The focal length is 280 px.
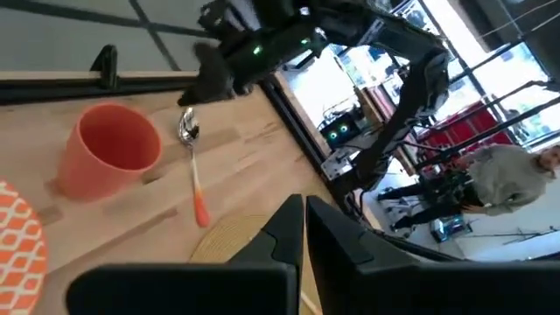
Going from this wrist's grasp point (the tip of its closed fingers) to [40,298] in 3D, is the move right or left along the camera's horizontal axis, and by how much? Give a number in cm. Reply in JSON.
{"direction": "left", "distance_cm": 22.5}

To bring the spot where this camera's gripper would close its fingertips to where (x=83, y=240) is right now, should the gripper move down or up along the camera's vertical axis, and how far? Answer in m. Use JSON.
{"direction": "down", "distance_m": 0.065}

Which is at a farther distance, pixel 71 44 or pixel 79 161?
pixel 71 44

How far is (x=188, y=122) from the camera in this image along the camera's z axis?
0.497 m

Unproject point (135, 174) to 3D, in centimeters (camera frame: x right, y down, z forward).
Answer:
(-14.1, 1.4, 27.1)

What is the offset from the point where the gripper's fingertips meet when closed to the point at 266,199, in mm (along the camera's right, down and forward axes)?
(-41, 58, 441)

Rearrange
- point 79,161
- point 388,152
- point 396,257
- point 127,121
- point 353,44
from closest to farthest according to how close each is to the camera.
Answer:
point 396,257 < point 79,161 < point 127,121 < point 353,44 < point 388,152

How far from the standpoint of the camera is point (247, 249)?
0.210 feet

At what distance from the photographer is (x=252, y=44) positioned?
361mm

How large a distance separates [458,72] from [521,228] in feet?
6.647

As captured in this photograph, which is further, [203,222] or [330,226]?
[203,222]

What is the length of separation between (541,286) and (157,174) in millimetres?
421

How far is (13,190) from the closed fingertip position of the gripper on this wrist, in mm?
297

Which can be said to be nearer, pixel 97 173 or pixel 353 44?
pixel 97 173

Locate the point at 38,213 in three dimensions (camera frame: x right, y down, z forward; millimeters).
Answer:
(-242, 53, 279)

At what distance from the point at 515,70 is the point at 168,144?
4.123m

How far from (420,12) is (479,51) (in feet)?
2.816

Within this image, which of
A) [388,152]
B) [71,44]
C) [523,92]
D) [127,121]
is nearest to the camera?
[127,121]

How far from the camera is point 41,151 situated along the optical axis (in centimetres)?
30.7

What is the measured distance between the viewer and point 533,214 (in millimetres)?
3262

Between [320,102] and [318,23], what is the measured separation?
3058 mm

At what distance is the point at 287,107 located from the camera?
79.7 centimetres

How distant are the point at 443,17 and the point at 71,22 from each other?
380.7 centimetres

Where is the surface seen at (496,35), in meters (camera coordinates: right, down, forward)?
(2.483, -1.445, 3.245)

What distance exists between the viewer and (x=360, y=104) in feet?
7.003

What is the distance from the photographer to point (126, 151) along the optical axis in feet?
1.051

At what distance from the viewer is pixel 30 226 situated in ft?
0.836
